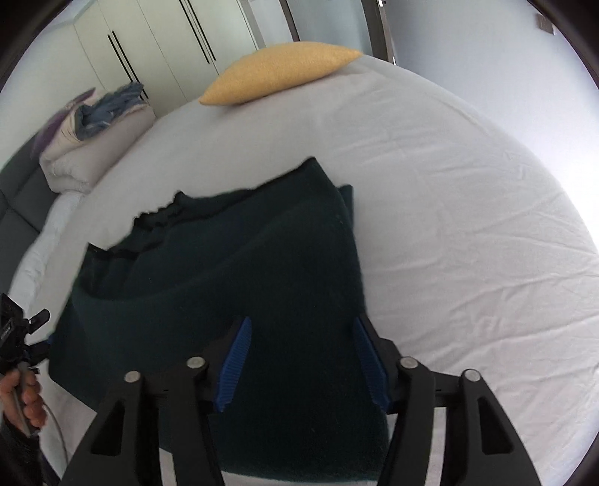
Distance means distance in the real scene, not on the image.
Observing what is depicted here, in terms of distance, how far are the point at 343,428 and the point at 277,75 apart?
623 millimetres

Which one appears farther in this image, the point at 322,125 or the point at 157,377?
the point at 322,125

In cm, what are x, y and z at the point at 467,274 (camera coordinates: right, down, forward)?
(11.3, 1.1, 12.7)

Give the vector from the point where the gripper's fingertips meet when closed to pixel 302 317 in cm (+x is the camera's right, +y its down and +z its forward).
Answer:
(0.0, 0.0, 1.1)

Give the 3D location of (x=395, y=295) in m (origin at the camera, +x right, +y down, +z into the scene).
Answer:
(0.061, 0.024, 0.139)

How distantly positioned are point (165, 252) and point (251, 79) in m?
0.459

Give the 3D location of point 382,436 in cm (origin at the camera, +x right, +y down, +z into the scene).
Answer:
(4.4, 9.6, 9.1)

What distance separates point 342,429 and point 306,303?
82mm

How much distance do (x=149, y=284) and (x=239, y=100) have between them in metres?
0.492

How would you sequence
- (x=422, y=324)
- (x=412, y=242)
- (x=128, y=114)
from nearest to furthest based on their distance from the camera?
(x=422, y=324)
(x=412, y=242)
(x=128, y=114)

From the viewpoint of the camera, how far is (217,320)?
15.3 cm

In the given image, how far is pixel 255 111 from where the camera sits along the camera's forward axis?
43.2 cm

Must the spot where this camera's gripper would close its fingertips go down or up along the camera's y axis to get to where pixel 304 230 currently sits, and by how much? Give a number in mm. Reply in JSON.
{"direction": "up", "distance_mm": 57}

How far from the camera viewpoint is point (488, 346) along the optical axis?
98 millimetres

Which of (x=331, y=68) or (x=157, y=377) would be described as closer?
(x=157, y=377)

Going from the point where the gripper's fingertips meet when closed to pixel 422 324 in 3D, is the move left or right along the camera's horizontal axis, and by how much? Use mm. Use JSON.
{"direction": "right", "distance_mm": 73}

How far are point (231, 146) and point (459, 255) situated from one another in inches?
14.44

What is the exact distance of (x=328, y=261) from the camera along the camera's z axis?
0.154 meters

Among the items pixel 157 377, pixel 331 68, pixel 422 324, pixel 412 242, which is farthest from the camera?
pixel 331 68

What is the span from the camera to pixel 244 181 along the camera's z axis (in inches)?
10.62

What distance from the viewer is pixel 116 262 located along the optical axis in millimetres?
243

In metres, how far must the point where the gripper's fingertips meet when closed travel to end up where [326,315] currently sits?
0.016

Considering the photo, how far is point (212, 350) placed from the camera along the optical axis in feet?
0.277

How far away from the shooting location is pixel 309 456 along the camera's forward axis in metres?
0.094

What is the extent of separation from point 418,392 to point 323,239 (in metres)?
0.119

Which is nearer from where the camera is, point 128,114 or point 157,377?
point 157,377

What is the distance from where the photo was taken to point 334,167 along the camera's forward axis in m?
0.232
